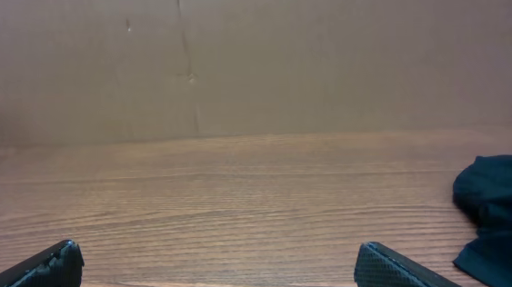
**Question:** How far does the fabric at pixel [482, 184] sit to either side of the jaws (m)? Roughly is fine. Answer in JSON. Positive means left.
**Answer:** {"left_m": -0.32}

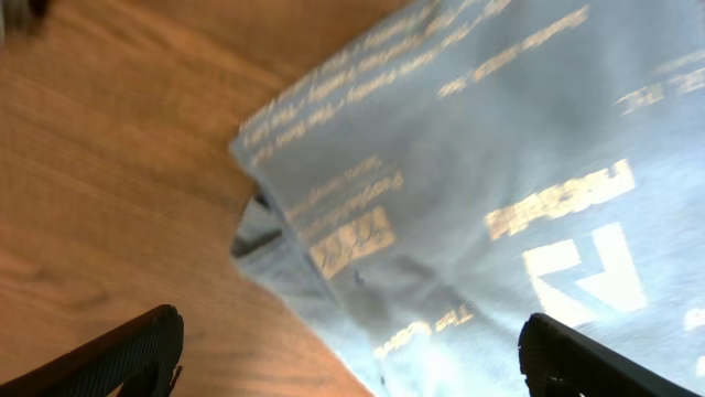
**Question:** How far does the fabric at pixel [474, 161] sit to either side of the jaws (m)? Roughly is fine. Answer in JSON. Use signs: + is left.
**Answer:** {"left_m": -0.06}

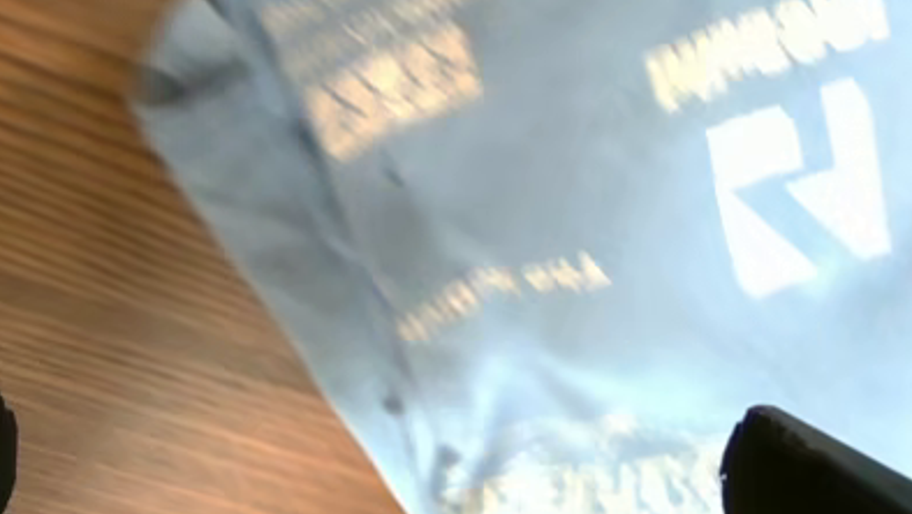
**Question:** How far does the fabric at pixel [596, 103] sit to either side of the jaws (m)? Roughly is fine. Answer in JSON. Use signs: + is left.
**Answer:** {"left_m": -0.06}

